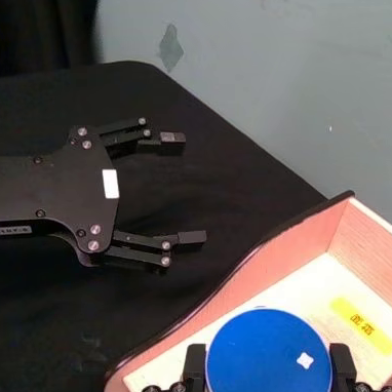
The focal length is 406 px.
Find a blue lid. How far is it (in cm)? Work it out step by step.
Position in the image: (267, 365)
Edges: (208, 370), (330, 370)
Apparent span = 330 - 208 = 122 px
Physical span ≈ 4.8 cm
Depth = focal length · physical span / apparent span = 406 · 4.8 / 122 = 16.0 cm
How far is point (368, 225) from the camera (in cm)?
27.1
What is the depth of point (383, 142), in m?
0.422
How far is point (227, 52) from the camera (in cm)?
55.5
